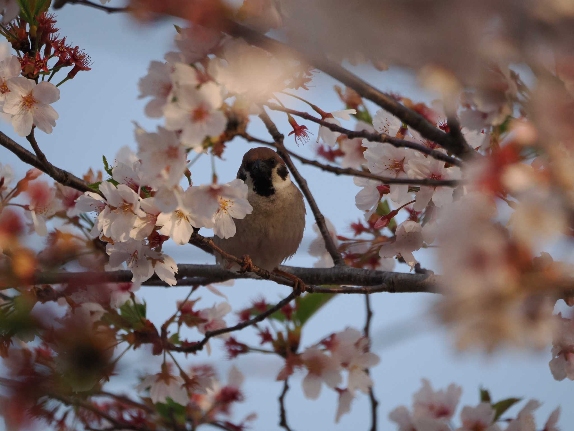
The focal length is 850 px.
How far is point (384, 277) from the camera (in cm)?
53.2
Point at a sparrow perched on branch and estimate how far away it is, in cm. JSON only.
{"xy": [267, 217], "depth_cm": 61.4}
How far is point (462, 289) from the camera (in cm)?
29.9
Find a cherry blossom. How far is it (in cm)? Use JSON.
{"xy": [142, 261], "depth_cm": 46.4}
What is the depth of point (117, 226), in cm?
43.8
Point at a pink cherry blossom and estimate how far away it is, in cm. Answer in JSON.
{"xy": [31, 105], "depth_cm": 48.4}
